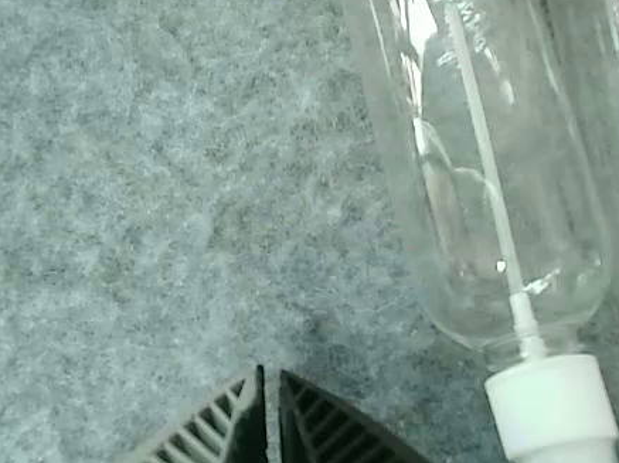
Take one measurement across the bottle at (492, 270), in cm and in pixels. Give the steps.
Physical span ≈ 4.5 cm
Opposite edges: (421, 291), (607, 239)
Apparent span = √((607 - 421)² + (291 - 239)²) = 193 px
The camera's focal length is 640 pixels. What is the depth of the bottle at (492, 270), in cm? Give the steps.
Distance = focal length · physical span / apparent span = 640 · 4.5 / 193 = 14.9 cm
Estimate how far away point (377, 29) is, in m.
0.165
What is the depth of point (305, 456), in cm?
11.4
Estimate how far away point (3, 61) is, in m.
0.180
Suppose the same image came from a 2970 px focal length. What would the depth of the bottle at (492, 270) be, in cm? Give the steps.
Distance = focal length · physical span / apparent span = 2970 · 4.5 / 193 = 69.2 cm
